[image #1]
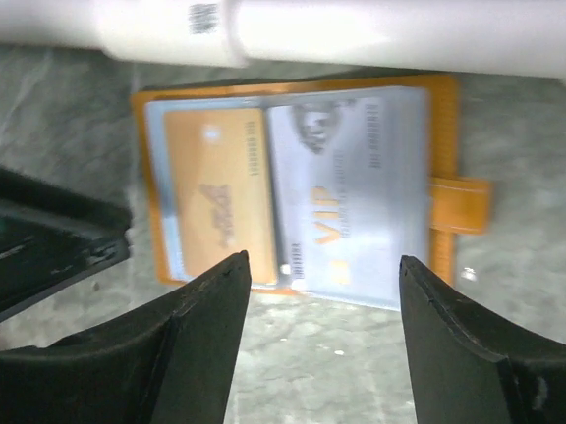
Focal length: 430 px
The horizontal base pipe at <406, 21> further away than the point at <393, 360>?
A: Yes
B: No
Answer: B: No
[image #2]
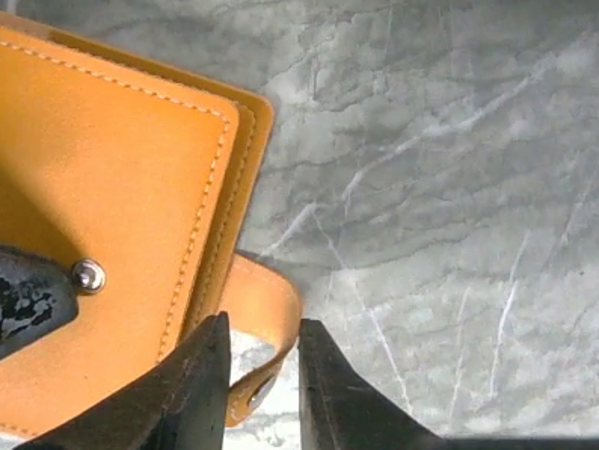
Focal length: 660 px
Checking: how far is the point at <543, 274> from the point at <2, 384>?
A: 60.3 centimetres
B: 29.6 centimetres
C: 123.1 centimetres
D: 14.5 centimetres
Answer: D: 14.5 centimetres
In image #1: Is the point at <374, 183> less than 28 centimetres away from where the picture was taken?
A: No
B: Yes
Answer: B: Yes
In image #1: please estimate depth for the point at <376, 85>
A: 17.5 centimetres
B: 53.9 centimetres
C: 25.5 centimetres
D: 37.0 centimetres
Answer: A: 17.5 centimetres
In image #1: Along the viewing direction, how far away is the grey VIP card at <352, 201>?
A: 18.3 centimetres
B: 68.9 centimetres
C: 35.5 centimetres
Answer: A: 18.3 centimetres
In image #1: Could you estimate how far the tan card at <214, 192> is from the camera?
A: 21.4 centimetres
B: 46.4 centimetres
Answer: A: 21.4 centimetres
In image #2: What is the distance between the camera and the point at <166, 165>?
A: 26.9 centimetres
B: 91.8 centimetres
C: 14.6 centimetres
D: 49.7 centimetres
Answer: C: 14.6 centimetres
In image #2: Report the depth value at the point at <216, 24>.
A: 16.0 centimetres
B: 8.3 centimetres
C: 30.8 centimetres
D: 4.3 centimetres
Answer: A: 16.0 centimetres
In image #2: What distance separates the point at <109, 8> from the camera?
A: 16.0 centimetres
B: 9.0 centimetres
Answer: A: 16.0 centimetres
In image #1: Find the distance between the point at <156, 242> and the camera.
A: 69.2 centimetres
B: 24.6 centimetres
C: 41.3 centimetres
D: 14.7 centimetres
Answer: B: 24.6 centimetres
